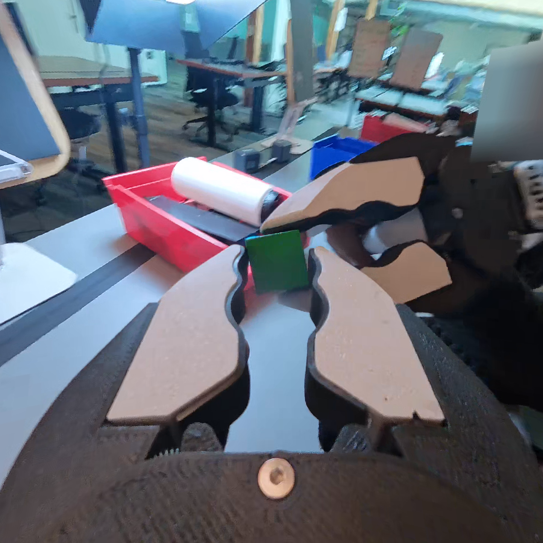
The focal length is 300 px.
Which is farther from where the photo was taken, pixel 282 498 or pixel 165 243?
pixel 165 243

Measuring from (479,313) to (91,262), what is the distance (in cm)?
53.0

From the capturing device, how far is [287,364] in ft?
1.245

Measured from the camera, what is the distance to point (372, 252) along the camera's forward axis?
0.208 metres

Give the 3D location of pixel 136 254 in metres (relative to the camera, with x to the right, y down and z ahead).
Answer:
(-0.228, -0.029, 0.519)

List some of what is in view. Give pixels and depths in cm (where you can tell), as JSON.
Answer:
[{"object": "blue bin", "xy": [334, 154]}, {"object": "grey table", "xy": [15, 398], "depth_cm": 30.8}]

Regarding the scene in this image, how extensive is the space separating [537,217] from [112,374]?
213mm

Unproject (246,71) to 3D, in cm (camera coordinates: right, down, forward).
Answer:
(-25.0, -204.0, 308.6)

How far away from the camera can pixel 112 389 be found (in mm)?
68

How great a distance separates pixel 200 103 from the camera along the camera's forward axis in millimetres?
3466

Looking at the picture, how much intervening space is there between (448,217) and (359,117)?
310.1cm

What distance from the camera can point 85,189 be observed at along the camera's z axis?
2.226 m

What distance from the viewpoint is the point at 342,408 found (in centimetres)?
6.7

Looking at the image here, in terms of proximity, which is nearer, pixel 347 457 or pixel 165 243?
pixel 347 457

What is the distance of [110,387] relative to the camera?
6.9 cm

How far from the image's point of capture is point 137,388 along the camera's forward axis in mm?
69

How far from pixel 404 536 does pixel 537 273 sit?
44.70 inches
